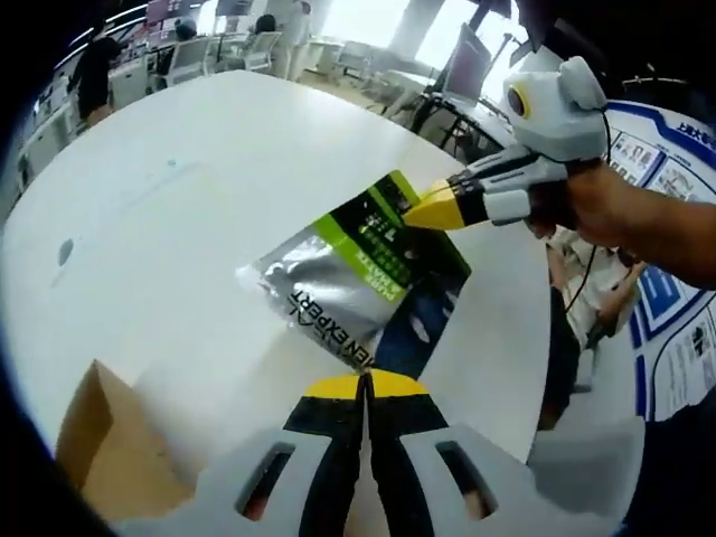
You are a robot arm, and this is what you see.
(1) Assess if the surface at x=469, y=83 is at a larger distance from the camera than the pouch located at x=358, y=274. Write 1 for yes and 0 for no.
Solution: 1
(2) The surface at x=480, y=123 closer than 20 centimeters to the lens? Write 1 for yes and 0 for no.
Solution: 0
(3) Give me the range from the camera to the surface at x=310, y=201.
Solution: 26.3 centimeters
